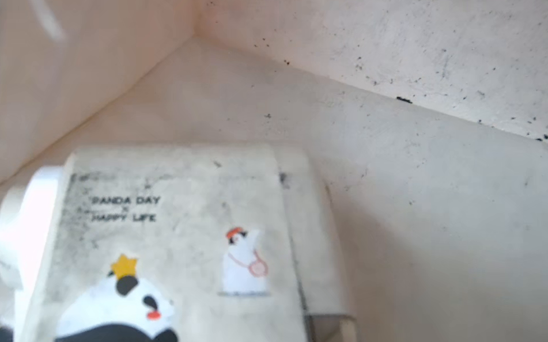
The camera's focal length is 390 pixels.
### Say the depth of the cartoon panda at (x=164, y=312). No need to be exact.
Roughly 6 cm.

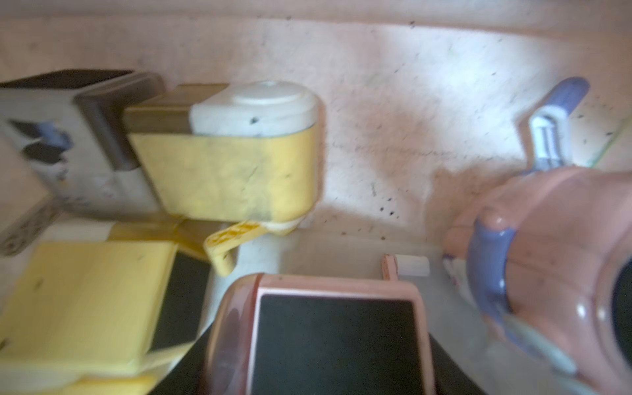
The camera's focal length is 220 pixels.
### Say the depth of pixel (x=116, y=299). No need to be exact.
Roughly 10 cm.

